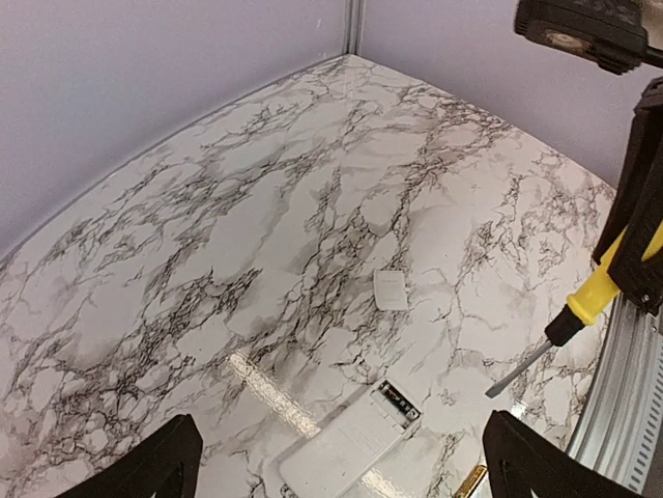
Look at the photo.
Question: Fingertips: closer than 7 inches to the yellow-handled screwdriver located at (584, 305)?
Answer: yes

Question: Robot self-check: advance 7 inches in gripper direction; still short of the white remote control located at (342, 457)?
Answer: no

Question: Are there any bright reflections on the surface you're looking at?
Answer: Yes, a streak of light is reflected on the glossy marble-patterned surface.

Question: how much further forward from the jaw tips to the spot located at (399, 403)
Report lengths in inches. Reply in plain English.
Answer: In the gripper's forward direction, the gap from the tips to the spot located at (399, 403) measures 5.8 inches.

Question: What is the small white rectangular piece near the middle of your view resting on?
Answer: It is resting on the white surface with grey marble-like veins.

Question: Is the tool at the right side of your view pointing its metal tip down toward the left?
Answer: Yes, its metal tip points down and to the left.

Question: Relative to the hand, does the spot located at (399, 403) fall on the left or right? Reply in plain English.
Answer: Relative to my fingers, the spot located at (399, 403) is on my right.

